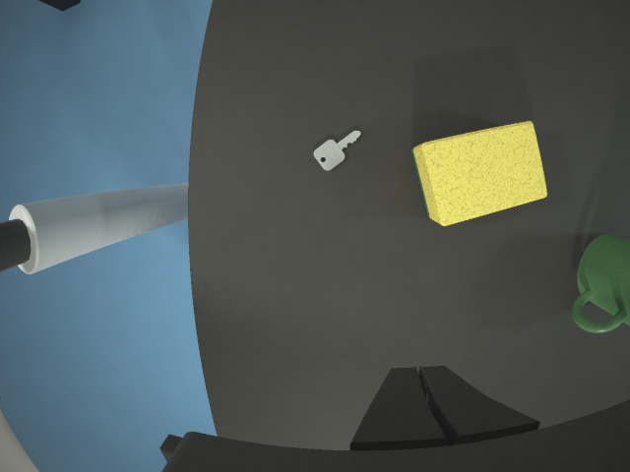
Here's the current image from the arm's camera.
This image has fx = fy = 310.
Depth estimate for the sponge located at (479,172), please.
roughly 0.185 m
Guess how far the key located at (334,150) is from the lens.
roughly 0.232 m
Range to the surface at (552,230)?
roughly 0.222 m
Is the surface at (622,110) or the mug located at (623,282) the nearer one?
the mug located at (623,282)
